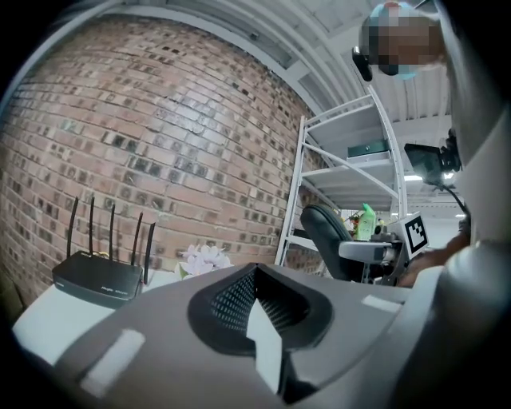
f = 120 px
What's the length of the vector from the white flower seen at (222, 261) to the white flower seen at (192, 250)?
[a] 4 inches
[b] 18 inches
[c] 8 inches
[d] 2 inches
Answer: a
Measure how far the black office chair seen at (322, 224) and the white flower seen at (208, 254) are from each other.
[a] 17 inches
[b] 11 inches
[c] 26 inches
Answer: b
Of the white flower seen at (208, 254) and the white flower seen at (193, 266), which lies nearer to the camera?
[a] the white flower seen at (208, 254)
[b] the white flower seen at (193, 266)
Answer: b
